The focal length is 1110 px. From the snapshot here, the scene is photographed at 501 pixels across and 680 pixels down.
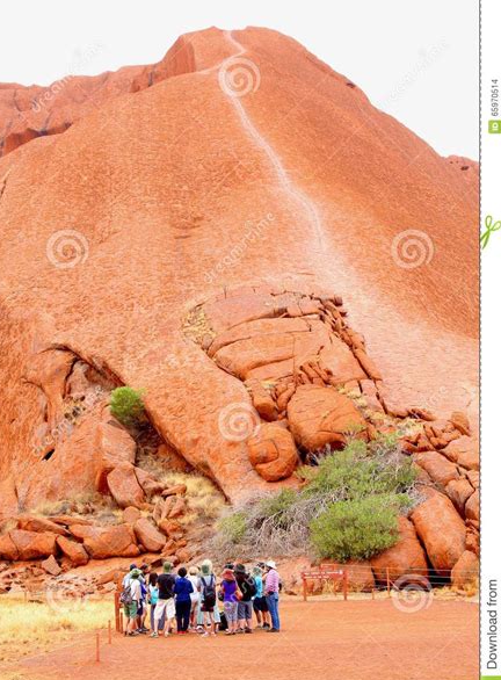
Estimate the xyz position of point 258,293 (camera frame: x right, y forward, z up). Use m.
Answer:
(0.23, 33.49, 1.42)

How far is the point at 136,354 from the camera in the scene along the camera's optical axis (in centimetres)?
3320

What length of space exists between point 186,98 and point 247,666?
39474 millimetres

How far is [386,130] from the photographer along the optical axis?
6447cm

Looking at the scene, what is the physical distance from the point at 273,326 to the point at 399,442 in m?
6.35

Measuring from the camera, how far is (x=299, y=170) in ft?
147

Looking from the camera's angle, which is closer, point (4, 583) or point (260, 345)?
point (4, 583)

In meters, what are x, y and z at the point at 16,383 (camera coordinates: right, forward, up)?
(-7.63, 36.21, -1.42)

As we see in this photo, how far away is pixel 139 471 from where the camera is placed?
29307 mm

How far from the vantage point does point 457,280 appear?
44.1 meters

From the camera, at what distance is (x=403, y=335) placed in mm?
34136

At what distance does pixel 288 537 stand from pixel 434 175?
3984 cm

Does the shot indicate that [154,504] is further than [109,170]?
No

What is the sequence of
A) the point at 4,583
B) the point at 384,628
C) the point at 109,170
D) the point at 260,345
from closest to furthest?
the point at 384,628, the point at 4,583, the point at 260,345, the point at 109,170

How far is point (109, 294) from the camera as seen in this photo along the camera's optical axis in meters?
36.6

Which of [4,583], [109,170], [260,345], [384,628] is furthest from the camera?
[109,170]

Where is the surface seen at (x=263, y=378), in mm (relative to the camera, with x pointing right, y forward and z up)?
(357, 29645, -1040)

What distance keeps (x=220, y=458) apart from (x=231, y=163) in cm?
1913

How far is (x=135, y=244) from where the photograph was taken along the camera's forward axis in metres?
39.3

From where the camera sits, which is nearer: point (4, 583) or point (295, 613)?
point (295, 613)

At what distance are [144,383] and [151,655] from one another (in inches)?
646

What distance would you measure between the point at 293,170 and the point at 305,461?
19.8 m

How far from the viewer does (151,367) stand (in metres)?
32.3
